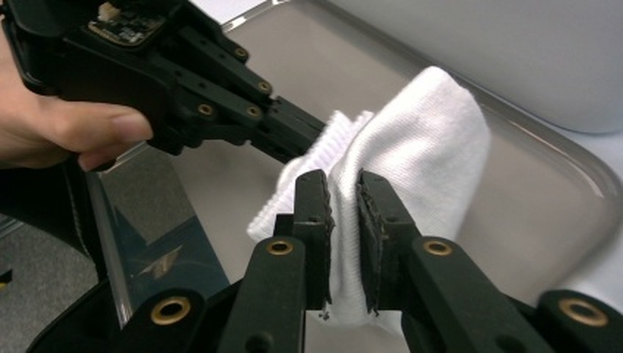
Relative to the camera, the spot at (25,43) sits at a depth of 10.3 centimeters.
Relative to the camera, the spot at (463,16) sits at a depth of 17.5 centimeters.
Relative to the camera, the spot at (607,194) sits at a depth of 14.7 centimeters.
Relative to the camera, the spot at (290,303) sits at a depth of 5.3 centimeters.
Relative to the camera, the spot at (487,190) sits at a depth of 16.1 centimeters.
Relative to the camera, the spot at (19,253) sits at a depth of 105.2 centimeters.
